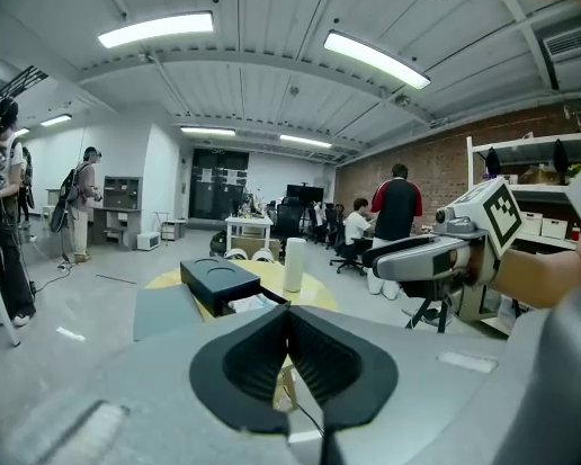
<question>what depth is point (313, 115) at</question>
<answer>307.5 cm</answer>
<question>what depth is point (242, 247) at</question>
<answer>227.4 cm</answer>
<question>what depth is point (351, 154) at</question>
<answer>456.0 cm</answer>
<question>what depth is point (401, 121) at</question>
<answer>259.4 cm</answer>
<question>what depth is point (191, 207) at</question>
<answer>477.8 cm</answer>
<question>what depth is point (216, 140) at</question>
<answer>437.1 cm</answer>
